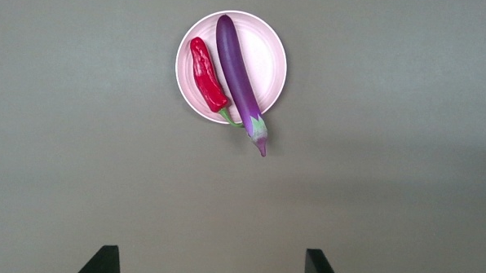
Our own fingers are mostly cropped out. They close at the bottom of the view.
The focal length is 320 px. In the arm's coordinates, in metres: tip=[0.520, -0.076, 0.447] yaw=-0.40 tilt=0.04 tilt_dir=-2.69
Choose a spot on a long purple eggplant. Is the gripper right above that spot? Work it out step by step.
Long purple eggplant: at (228, 50)
Spot straight below the gripper: (233, 152)
Offset right in the image: about -0.004 m
Offset up in the image: about 0.183 m
Image right, in the arm's axes = (cos(yaw), sin(yaw)) = (cos(-0.40), sin(-0.40)) = (0.921, -0.389)
Image up, in the arm's axes = (-sin(yaw), cos(yaw)) = (0.389, 0.921)
Move = offset right * image right + offset up * image up = -0.004 * (0.921, -0.389) + 0.183 * (0.389, 0.921) = (0.068, 0.170) m
Goal = tip + move = (0.520, -0.076) + (0.068, 0.170) = (0.588, 0.094) m
Distance to move = sqrt(0.068^2 + 0.170^2) = 0.183 m
Lined up (within 0.02 m)? 0.183 >= 0.02, so no
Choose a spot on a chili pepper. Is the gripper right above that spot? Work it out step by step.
Chili pepper: at (207, 82)
Spot straight below the gripper: (233, 152)
Offset right in the image: about -0.042 m
Offset up in the image: about 0.130 m
Image right, in the arm's axes = (cos(yaw), sin(yaw)) = (cos(-0.40), sin(-0.40)) = (0.921, -0.389)
Image up, in the arm's axes = (-sin(yaw), cos(yaw)) = (0.389, 0.921)
Move = offset right * image right + offset up * image up = -0.042 * (0.921, -0.389) + 0.130 * (0.389, 0.921) = (0.012, 0.136) m
Goal = tip + move = (0.520, -0.076) + (0.012, 0.136) = (0.532, 0.060) m
Distance to move = sqrt(0.012^2 + 0.136^2) = 0.137 m
Lined up (within 0.02 m)? 0.137 >= 0.02, so no
